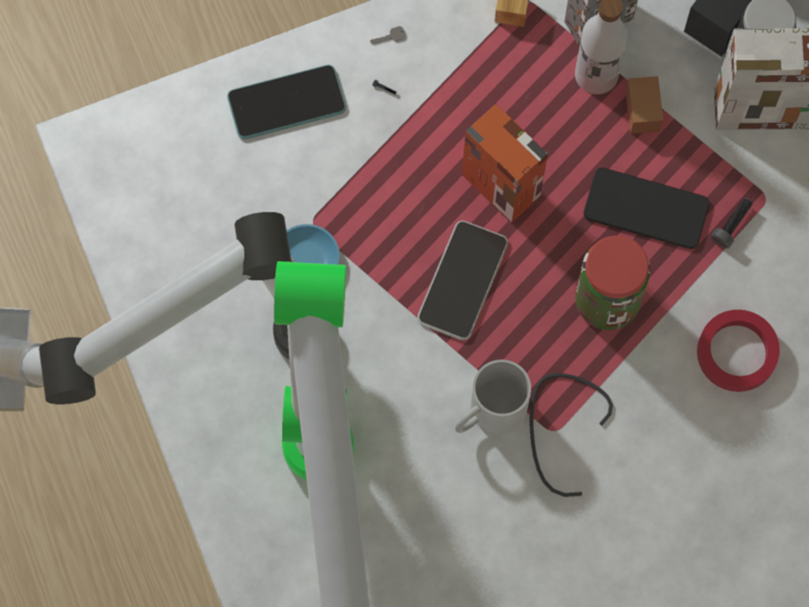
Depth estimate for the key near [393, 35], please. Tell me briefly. The key near [393, 35] is at a depth of 3.52 metres.
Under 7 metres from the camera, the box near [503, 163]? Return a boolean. true
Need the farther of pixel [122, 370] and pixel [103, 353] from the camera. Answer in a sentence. Checking pixel [122, 370] against pixel [103, 353], the farther from the camera turns out to be pixel [122, 370].
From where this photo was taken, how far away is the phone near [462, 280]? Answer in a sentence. The distance from the camera to the phone near [462, 280] is 3.41 metres.
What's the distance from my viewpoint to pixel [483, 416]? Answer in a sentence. From where the picture was taken, pixel [483, 416] is about 3.30 metres away.
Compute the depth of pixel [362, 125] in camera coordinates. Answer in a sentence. In this image, the depth of pixel [362, 125] is roughly 3.48 metres.
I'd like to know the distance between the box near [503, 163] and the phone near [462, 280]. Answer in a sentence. A straight line from the box near [503, 163] to the phone near [462, 280] would be 0.20 metres long.
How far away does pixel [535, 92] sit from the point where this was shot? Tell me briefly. The camera depth at pixel [535, 92] is 3.50 metres.
